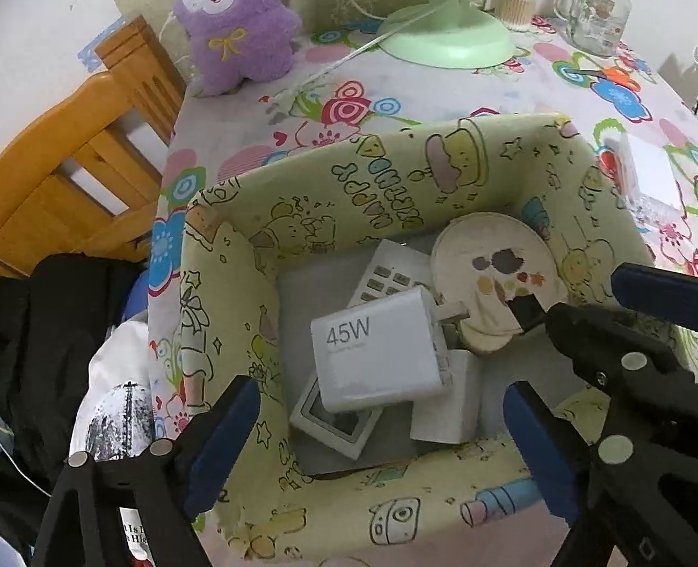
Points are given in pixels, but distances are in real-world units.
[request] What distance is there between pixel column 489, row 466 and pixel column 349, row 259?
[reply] 14.4 centimetres.
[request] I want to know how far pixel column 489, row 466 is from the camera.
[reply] 10.2 centimetres.
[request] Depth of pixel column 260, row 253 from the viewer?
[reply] 19.0 centimetres.
